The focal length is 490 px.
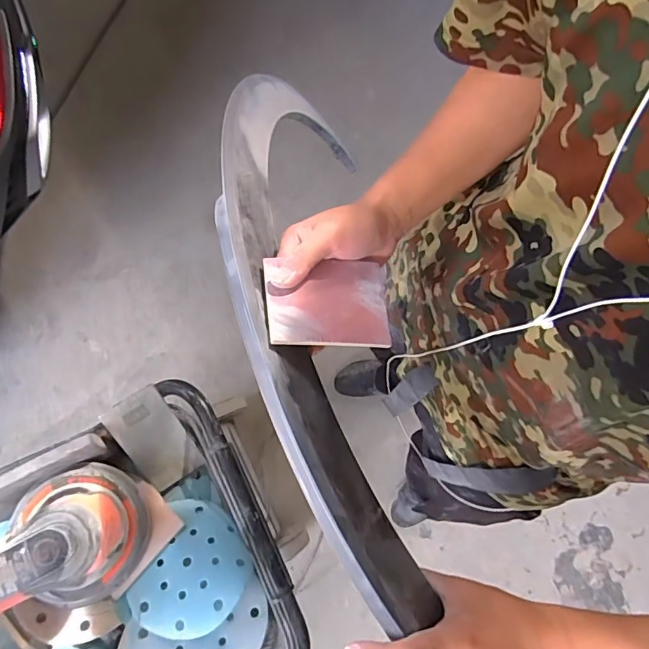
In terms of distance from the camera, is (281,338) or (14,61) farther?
(14,61)

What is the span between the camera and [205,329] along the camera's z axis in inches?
57.33

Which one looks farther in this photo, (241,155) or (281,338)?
(241,155)

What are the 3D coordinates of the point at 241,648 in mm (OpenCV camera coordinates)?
(-94, 362, 570)

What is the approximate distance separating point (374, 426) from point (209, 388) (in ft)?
1.512

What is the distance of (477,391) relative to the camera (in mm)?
449

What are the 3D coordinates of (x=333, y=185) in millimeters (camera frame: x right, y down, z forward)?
(26, -445, 1534)

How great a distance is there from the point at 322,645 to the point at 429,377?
987mm

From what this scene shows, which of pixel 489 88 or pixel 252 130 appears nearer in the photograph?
pixel 489 88

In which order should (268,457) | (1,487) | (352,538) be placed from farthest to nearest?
(268,457)
(1,487)
(352,538)

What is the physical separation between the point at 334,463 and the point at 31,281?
1.356m

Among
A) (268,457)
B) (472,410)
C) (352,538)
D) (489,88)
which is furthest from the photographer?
(268,457)

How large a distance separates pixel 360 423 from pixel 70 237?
992 millimetres

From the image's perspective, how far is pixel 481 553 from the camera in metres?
1.321

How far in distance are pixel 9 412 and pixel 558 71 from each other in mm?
1487

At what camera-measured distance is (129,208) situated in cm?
143.7

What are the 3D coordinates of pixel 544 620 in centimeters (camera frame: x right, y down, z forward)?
(16.8, 22.6, 38.9)

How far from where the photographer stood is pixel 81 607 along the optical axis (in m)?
0.537

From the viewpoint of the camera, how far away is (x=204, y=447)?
1.970 feet

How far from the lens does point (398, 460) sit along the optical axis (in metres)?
1.355

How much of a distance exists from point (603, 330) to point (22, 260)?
1.495 metres

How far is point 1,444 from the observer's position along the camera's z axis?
51.18 inches

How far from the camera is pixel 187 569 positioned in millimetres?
554
